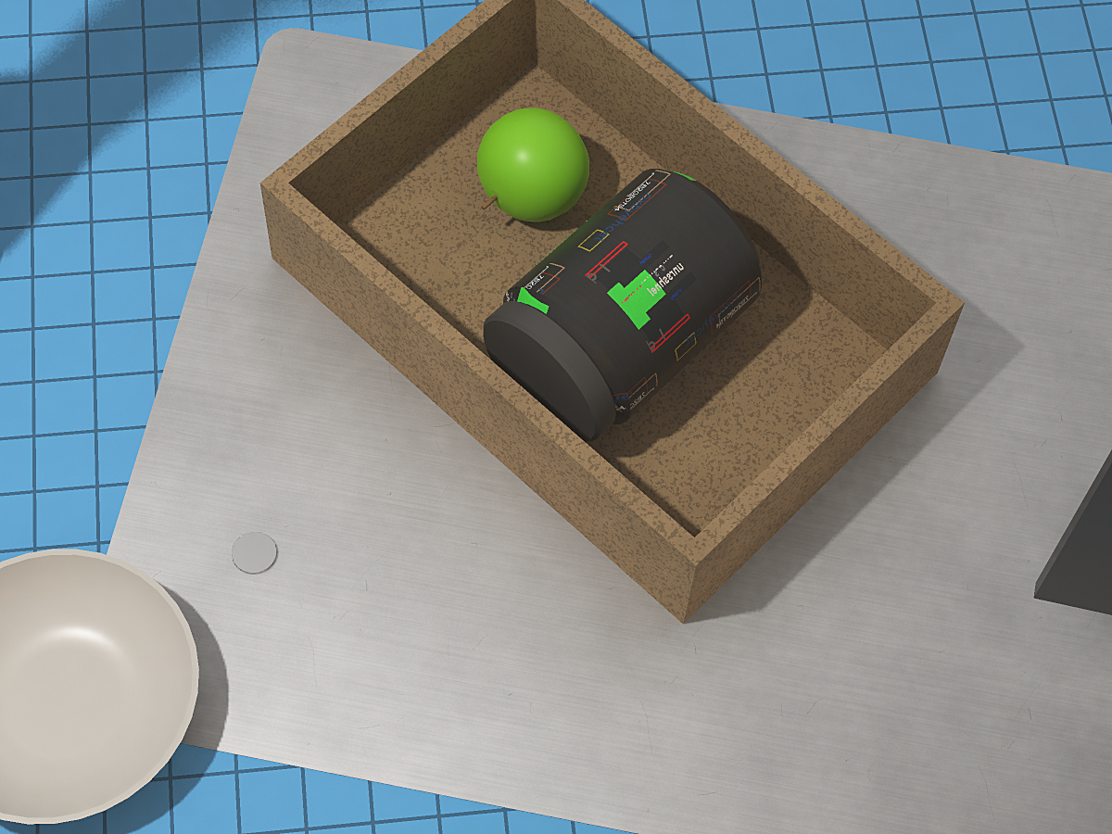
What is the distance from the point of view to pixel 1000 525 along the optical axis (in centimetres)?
116.3

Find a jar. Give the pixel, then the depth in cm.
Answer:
(625, 301), 111.3 cm

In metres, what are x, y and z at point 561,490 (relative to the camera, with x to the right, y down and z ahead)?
(0.003, 0.037, 1.133)

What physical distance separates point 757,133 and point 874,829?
0.400 m

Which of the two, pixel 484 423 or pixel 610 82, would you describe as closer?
pixel 484 423

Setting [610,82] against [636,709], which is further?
[610,82]

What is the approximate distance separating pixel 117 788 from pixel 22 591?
113 mm

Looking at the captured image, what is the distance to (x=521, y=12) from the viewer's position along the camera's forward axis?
4.032ft

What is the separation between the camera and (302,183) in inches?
45.93

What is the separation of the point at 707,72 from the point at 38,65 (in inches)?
14.81

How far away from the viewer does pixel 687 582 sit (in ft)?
3.576

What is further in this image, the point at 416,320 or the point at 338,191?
the point at 338,191

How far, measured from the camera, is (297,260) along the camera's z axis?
46.95 inches

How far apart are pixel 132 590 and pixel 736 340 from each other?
0.341 m

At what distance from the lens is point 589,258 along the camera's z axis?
1.124 m

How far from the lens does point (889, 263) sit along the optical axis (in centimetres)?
114.4

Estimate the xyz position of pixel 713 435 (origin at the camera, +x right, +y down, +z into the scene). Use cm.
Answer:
(8.1, 1.0, 117.8)

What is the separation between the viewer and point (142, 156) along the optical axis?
4.096ft
